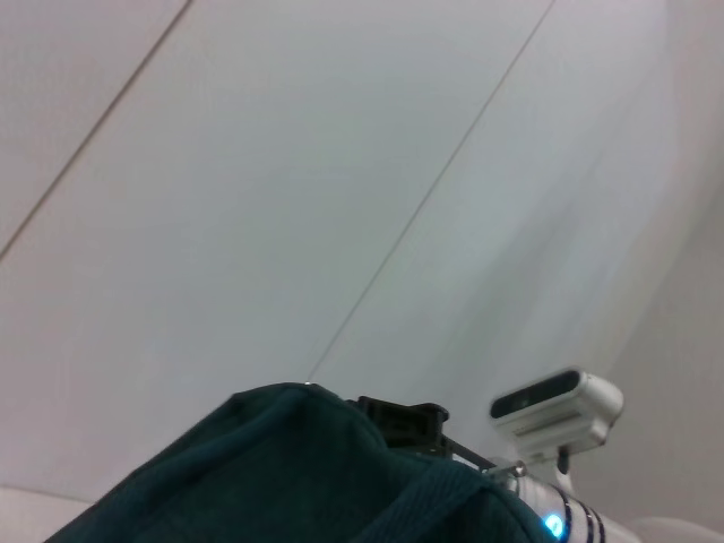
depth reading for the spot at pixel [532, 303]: 114 centimetres.
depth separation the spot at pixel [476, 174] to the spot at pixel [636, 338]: 87 centimetres.
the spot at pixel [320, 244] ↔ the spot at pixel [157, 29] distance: 27 centimetres.
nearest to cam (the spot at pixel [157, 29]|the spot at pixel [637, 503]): The spot at pixel [157, 29].
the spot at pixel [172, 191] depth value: 52 centimetres.
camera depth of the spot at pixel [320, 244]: 67 centimetres.
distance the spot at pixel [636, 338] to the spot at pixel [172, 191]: 147 centimetres.
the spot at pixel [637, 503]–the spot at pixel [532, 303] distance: 73 centimetres.
